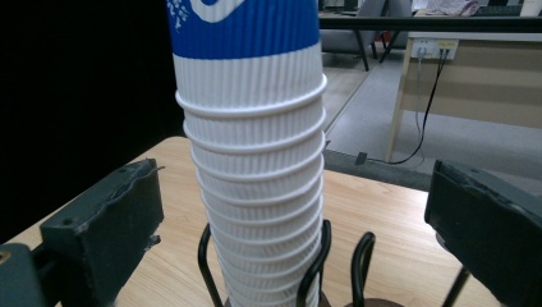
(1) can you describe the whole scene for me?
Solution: a tall stack of white paper cups, with a blue one on top, stands on a light wood table between two dark gripper pads. black wire prongs stick up around the bottom of the stack. behind it there's a grey floor, another desk with power sockets and a cable, and a dark area on the left.
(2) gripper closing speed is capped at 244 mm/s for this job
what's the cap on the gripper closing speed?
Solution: the closing speed is capped at 244 mm/s.
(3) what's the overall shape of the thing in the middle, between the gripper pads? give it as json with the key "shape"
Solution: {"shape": "tall tapered cylinder"}
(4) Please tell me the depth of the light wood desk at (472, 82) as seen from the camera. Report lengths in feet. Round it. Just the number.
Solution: 4
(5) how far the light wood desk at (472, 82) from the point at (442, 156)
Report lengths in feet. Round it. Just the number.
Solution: 2
